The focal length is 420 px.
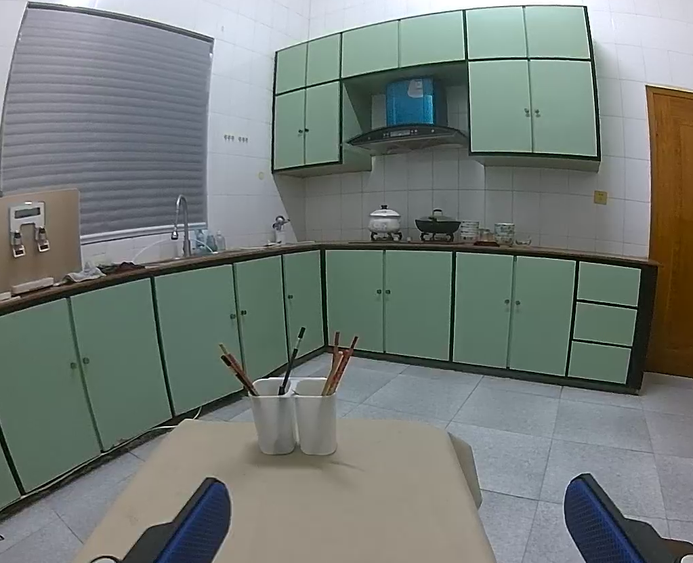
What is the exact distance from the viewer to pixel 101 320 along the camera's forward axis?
5.064 ft

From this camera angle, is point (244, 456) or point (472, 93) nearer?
point (244, 456)

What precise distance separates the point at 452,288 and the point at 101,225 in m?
2.080

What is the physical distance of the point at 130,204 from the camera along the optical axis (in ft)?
7.152

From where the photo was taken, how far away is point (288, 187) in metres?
3.394

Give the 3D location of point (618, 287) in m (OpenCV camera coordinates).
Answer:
(1.480, -0.025, 1.944)

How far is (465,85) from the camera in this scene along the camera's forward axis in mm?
2725

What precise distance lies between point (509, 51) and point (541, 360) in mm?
1936

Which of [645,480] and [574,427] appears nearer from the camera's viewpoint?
[645,480]

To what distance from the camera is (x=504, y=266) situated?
90.01 inches

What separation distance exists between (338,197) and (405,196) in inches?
23.36

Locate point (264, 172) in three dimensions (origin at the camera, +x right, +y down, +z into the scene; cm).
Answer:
(-64.3, -86.1, 314.3)

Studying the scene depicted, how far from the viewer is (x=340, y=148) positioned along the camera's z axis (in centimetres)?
288.6

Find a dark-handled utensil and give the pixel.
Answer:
(290, 362)

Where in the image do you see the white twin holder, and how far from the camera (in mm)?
[295, 415], 688 mm

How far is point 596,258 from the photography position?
200.2 cm

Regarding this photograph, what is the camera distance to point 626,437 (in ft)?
4.933

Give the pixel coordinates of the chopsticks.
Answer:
(337,362)

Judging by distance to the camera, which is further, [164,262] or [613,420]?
[164,262]

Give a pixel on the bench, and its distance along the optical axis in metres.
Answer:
(328, 550), 0.451 metres

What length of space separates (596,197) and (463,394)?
1617 mm
